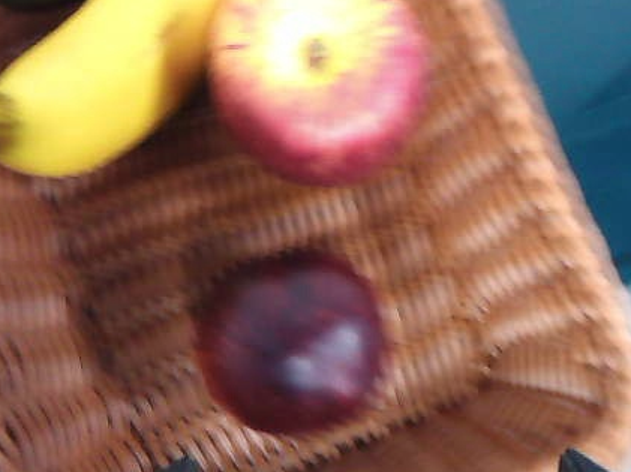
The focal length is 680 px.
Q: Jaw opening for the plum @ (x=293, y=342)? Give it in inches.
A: Approximately 2.2 in.
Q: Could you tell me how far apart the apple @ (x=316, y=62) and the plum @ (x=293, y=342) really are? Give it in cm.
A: It's about 8.5 cm.
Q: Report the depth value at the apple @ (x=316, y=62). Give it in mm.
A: 204 mm.
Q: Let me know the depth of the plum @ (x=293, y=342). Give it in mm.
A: 191 mm from the camera.
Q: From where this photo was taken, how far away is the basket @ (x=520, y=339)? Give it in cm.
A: Close to 24.9 cm.
